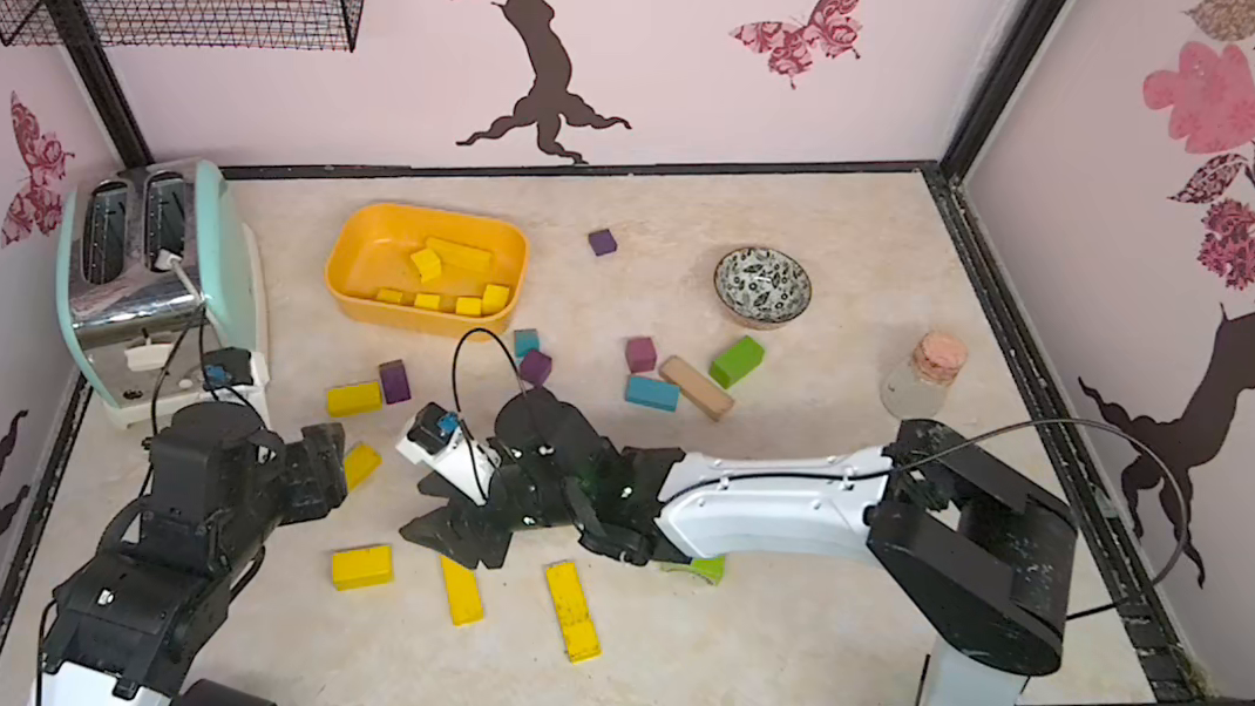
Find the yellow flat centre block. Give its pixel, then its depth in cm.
(459, 260), 111.6 cm
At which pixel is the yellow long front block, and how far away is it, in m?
(564, 577), 0.859 m
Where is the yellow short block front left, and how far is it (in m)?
(363, 568), 0.855 m
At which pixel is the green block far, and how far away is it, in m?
(743, 360), 1.026 m
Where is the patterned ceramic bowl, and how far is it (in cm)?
(757, 285), 108.9 cm
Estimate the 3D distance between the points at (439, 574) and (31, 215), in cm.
62.8
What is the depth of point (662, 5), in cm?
109.1
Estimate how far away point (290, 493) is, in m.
0.656
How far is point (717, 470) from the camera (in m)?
0.611
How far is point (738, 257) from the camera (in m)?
1.074
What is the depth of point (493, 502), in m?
0.730
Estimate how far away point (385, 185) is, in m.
1.225
